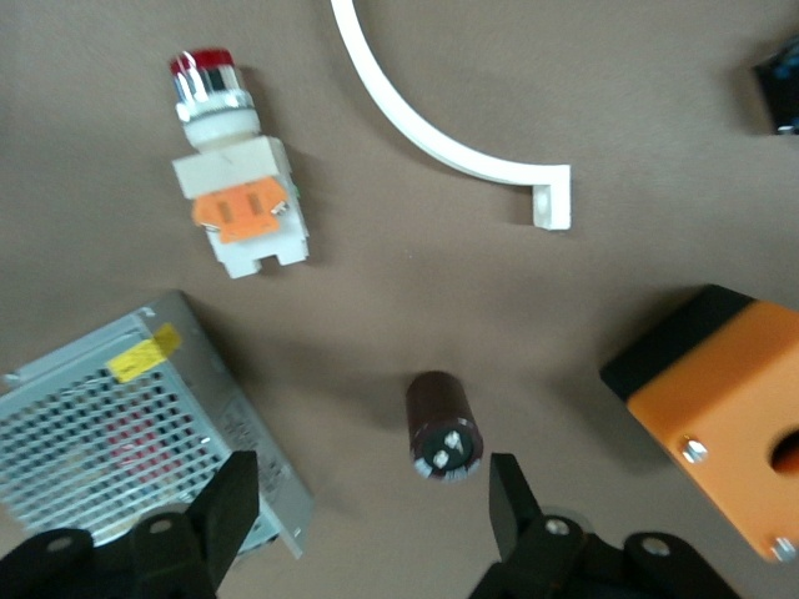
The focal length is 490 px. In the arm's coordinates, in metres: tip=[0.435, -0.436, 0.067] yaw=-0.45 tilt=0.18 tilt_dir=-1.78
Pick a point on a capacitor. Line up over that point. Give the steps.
Capacitor: at (442, 427)
Spot straight below the gripper: (375, 397)
Gap right in the picture ≈ 0.026 m
Gap up in the picture ≈ 0.008 m (measured in the arm's xy plane; from this camera angle, the point appears below the landing spot)
Picture right, in the arm's axes = (cos(yaw), sin(yaw)) = (cos(-0.45), sin(-0.45)) = (0.900, -0.435)
Picture up, in the arm's axes = (-sin(yaw), cos(yaw)) = (0.435, 0.900)
Move = gap right * picture right + gap up * picture up = 0.026 * (0.900, -0.435) + 0.008 * (0.435, 0.900) = (0.027, -0.004) m
New position = tip + move = (0.435, -0.436) + (0.027, -0.004) = (0.462, -0.440) m
Distance to move = sqrt(0.027^2 + (-0.004)^2) = 0.027 m
Already lined up (within 0.02 m)? 0.027 >= 0.02, so no
